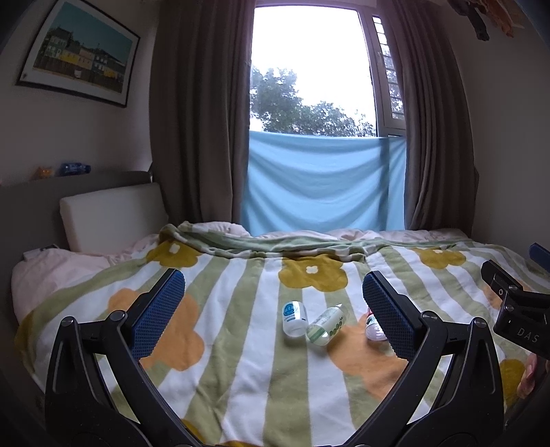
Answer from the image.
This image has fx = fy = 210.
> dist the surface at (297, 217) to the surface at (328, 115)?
~2.3 ft
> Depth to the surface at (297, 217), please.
~4.3 ft
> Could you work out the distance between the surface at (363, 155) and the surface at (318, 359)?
~4.0 ft
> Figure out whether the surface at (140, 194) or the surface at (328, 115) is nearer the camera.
the surface at (140, 194)
